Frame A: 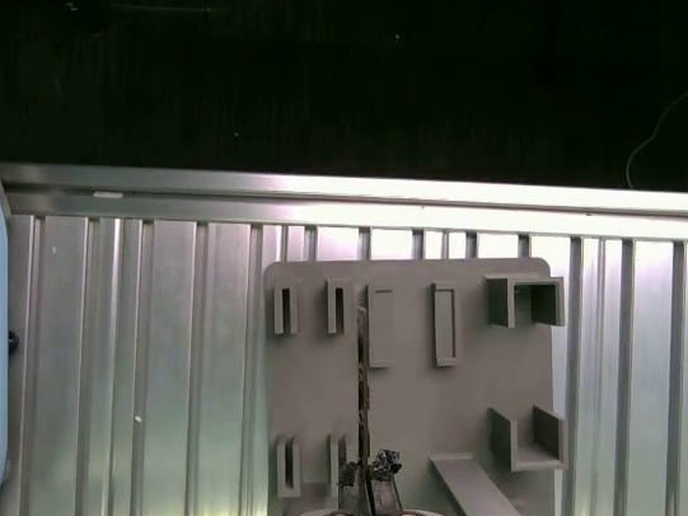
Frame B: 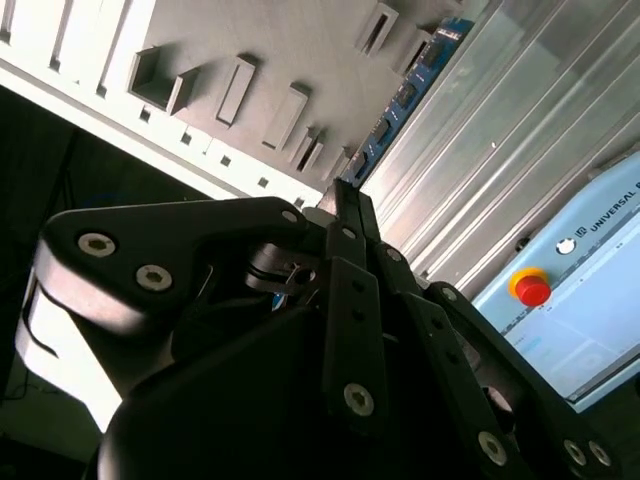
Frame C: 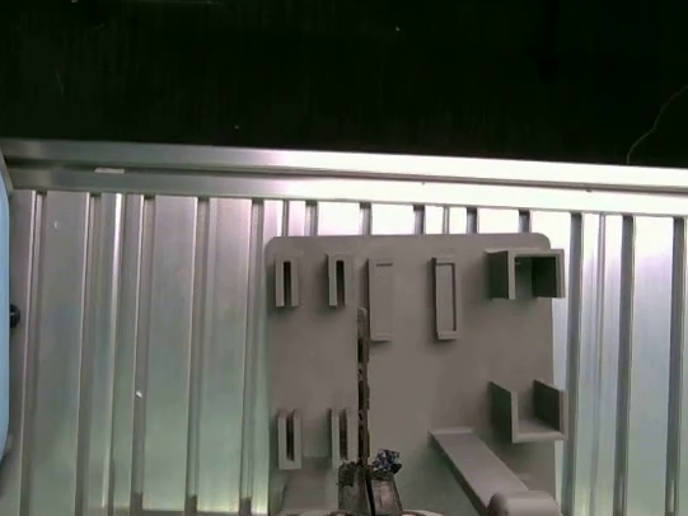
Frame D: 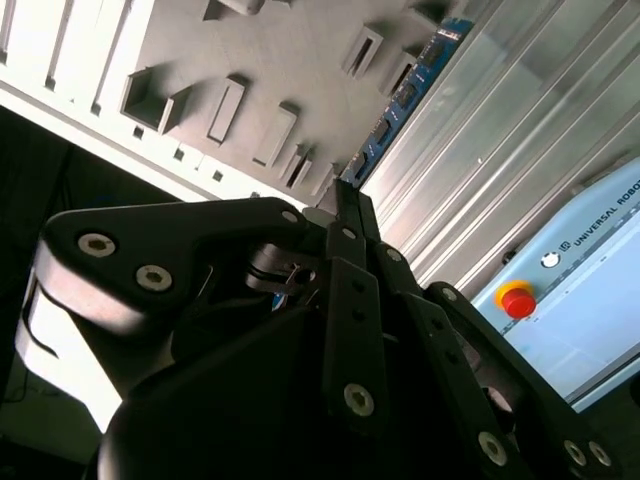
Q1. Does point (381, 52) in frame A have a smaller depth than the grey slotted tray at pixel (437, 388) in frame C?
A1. No.

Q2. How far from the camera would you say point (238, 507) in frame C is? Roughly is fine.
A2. 358 millimeters.

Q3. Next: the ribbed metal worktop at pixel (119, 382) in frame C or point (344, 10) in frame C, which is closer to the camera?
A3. The ribbed metal worktop at pixel (119, 382) in frame C.

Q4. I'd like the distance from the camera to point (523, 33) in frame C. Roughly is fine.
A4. 1205 millimeters.

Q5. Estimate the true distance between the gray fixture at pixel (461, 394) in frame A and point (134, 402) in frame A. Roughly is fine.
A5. 237 millimeters.

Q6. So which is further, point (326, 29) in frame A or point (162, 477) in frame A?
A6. Point (326, 29) in frame A.

